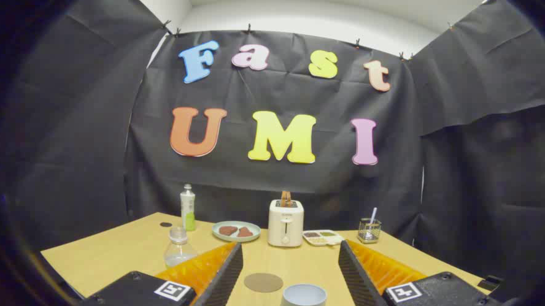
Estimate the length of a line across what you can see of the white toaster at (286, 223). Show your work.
True span ≈ 11.9 cm
Edge pixels: (269, 222), (303, 224)
Span in pixels = √((303 - 269)² + (224 - 222)²) = 34 px
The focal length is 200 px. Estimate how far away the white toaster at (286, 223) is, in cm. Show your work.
Depth = focal length × true span / span in pixels = 200 × 11.9 / 34 = 70.0 cm
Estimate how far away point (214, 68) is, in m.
1.01
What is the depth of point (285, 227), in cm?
65.4
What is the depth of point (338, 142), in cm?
105.6
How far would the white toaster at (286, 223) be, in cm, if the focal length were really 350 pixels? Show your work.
Depth = focal length × true span / span in pixels = 350 × 11.9 / 34 = 122.5 cm
